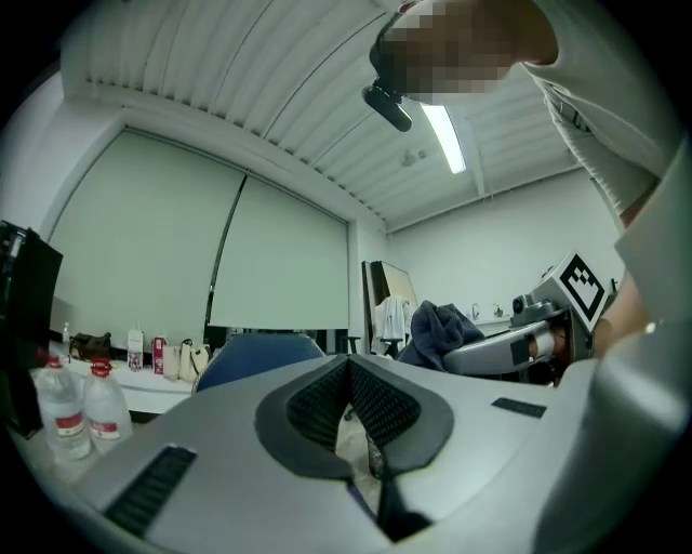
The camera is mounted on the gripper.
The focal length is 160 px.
Depth of the spot at pixel 476,259 from the viewer (metres)?
2.28 meters.
Let me check the distance from the spot at pixel 476,259 to the spot at pixel 207,310. I need it in metres.
3.61 meters.
Quick one: depth of the spot at pixel 212,165 (metres)?
1.36 meters.
Checking: how far is the spot at pixel 343,168 from my camera right now (metres)?
2.13 meters.
Given 6 meters, is the spot at pixel 436,241 nearer the camera than that? Write 1 for yes and 0 for no.
1
